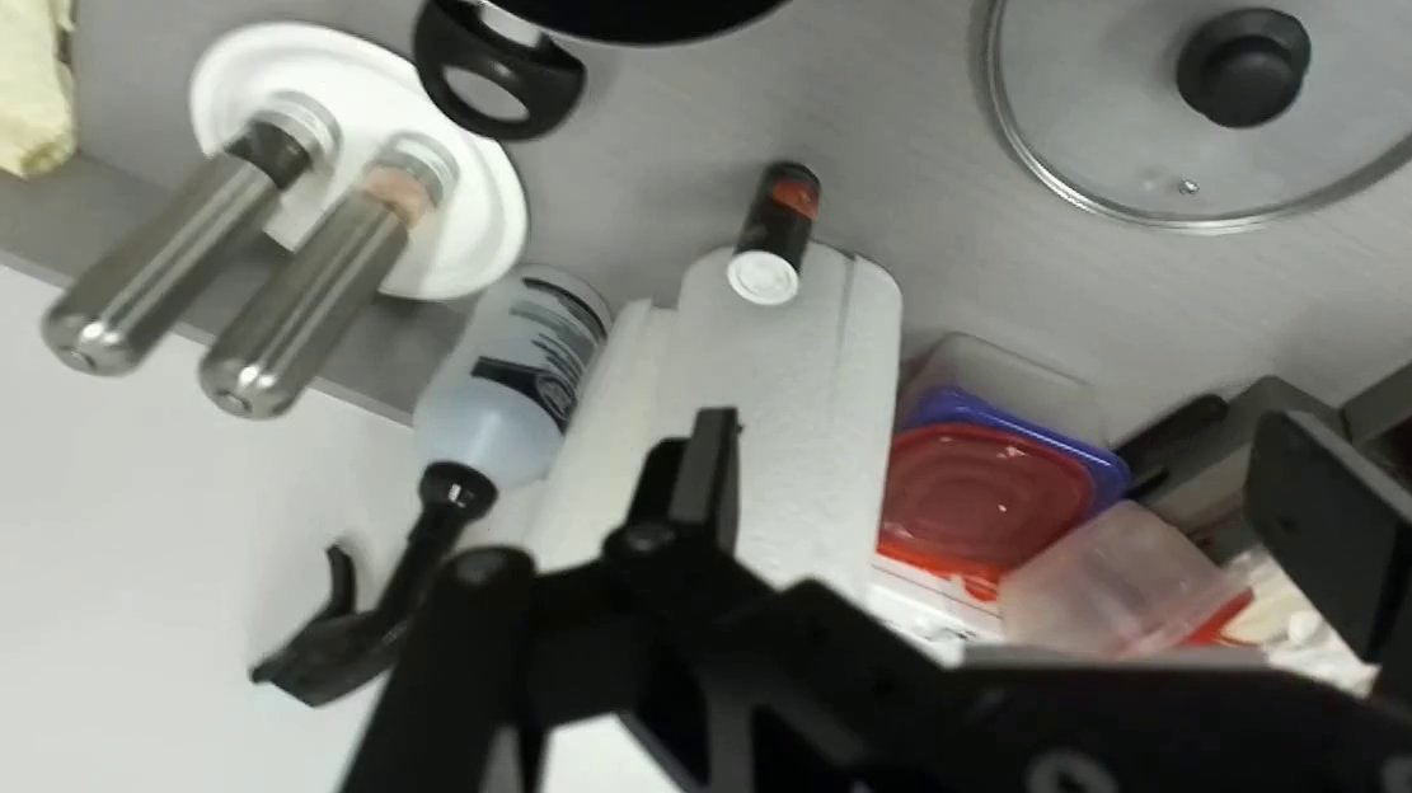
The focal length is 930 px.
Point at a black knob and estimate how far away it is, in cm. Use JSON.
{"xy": [1246, 57], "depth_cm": 44.5}
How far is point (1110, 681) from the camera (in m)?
0.095
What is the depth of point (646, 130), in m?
0.595
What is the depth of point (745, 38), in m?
0.536
